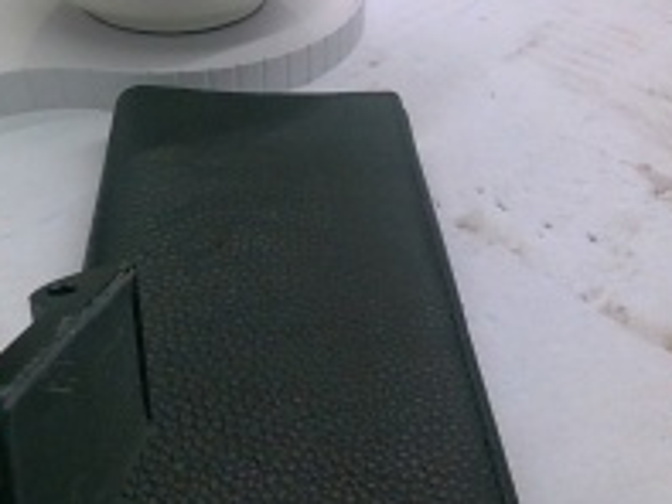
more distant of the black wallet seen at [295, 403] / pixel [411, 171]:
pixel [411, 171]
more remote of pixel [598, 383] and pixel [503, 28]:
pixel [503, 28]
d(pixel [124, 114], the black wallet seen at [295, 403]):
5 inches
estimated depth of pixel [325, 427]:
6 inches
